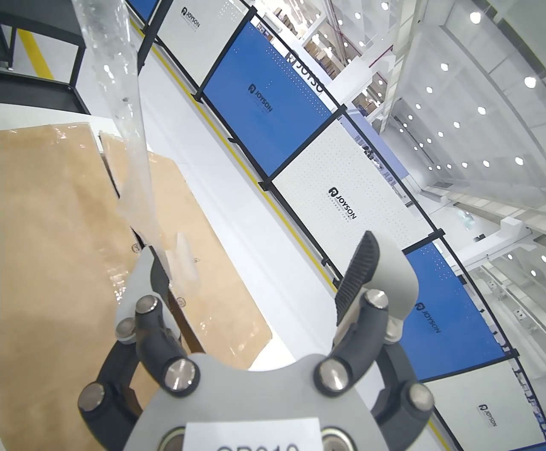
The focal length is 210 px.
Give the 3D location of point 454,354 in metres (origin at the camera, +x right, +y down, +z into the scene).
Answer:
(2.005, 1.241, 2.022)

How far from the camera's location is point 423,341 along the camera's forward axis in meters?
2.141

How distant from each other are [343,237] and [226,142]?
5.770ft

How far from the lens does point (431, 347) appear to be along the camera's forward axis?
211.1cm

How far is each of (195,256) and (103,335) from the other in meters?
0.112

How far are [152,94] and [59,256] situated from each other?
7.857ft

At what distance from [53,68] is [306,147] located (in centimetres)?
211.1

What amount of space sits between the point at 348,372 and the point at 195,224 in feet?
0.820

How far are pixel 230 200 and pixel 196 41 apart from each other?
7.821 feet

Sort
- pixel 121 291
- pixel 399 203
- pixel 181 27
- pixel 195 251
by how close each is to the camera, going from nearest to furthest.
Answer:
pixel 121 291 → pixel 195 251 → pixel 399 203 → pixel 181 27

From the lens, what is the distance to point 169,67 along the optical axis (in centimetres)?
258.1

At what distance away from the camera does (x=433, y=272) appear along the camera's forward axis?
6.379 feet

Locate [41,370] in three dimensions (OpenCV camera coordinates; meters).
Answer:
(-0.135, 0.081, 0.118)

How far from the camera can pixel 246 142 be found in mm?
2519

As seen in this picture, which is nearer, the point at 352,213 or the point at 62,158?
the point at 62,158

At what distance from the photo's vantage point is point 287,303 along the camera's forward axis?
1.559 meters

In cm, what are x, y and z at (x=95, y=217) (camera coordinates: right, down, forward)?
(-14.5, -1.5, 17.6)

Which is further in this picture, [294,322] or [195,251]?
[294,322]

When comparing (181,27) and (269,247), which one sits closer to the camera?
(269,247)

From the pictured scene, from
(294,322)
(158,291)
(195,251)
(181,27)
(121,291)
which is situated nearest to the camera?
(158,291)

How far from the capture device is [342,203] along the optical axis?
2.173 m

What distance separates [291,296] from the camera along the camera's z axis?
1638 millimetres

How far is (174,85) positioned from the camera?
92.20 inches
